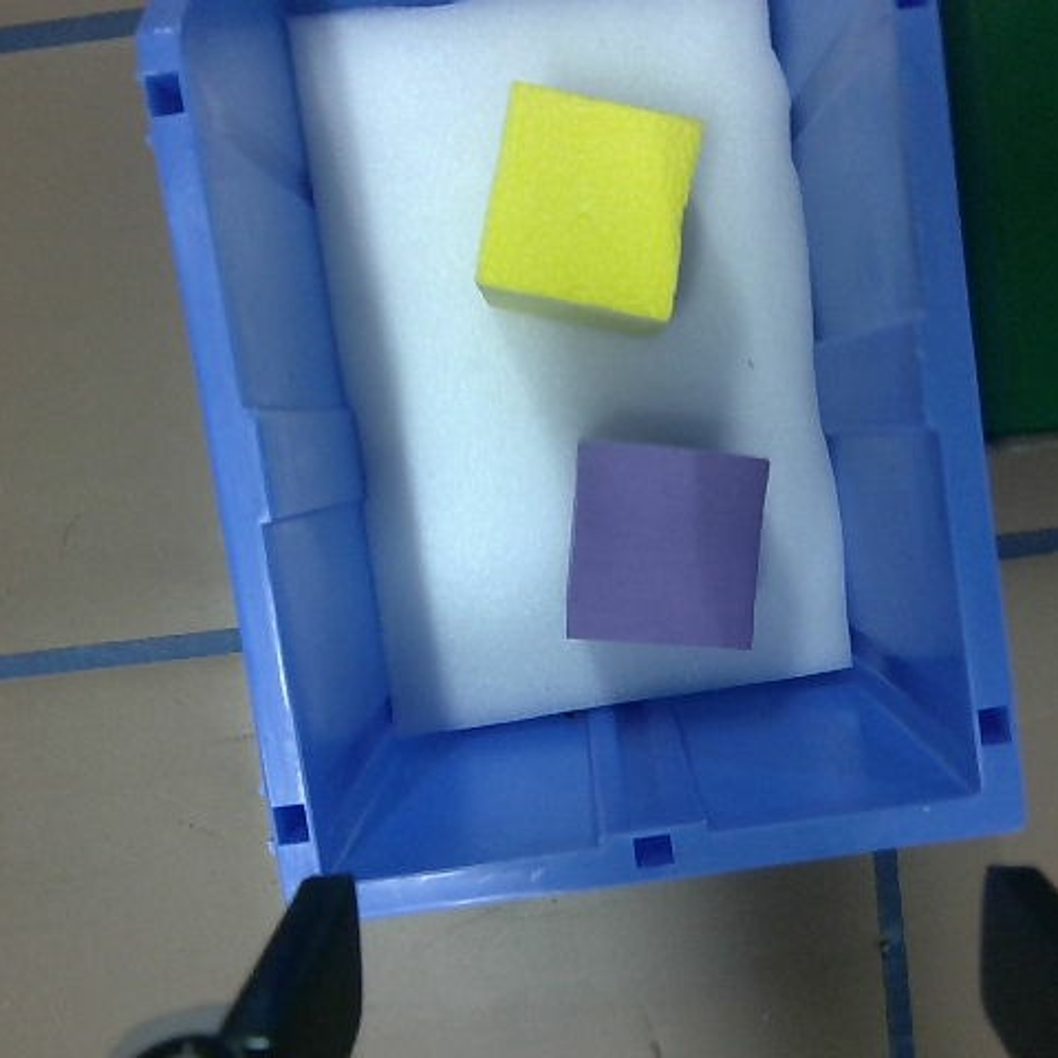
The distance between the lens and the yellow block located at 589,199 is 306 mm.
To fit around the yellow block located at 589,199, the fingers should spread 57 mm.
